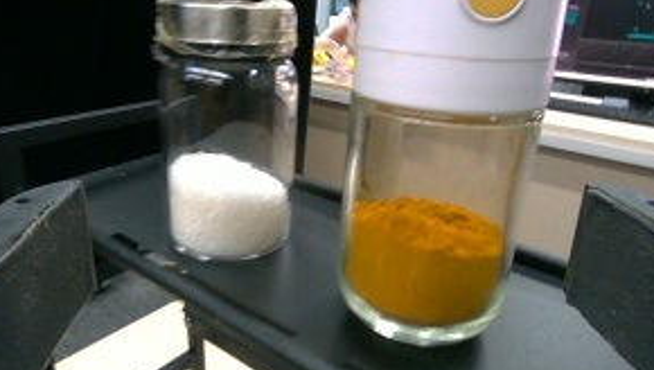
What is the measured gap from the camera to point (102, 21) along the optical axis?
1275mm

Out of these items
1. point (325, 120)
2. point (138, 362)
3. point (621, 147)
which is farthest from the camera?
point (325, 120)

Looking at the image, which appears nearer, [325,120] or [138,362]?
[138,362]

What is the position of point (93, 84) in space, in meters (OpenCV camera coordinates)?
(-0.650, -0.279, 1.300)

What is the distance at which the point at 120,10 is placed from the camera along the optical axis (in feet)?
4.30

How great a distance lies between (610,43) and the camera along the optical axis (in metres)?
1.69

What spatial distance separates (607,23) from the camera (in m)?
1.68

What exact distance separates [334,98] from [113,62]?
783mm

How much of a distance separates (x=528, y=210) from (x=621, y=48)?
2.095 feet

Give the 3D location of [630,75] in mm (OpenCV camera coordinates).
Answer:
(983, -359, 1672)

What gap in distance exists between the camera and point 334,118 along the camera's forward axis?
1856 mm

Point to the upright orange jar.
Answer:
(438, 152)

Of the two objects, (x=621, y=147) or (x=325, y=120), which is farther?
(x=325, y=120)

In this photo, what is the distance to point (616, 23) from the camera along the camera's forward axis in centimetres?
166.5

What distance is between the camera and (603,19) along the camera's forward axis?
5.522 ft

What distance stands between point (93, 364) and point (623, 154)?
1.35 metres

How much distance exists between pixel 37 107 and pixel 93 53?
215 millimetres

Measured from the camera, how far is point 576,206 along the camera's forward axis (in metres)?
1.48
